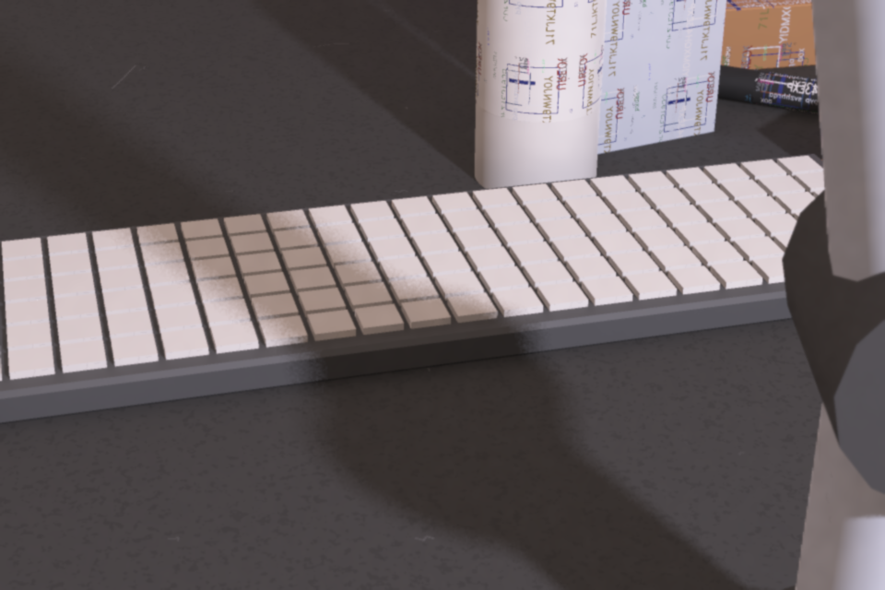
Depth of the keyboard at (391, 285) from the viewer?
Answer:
0.645 m
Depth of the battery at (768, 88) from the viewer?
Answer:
0.854 m
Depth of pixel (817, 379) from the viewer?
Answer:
0.369 m
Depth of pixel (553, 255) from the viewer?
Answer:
0.668 m
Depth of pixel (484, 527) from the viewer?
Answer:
0.529 m
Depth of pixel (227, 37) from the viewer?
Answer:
0.958 m
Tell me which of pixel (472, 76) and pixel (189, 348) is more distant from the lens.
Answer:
Pixel (472, 76)
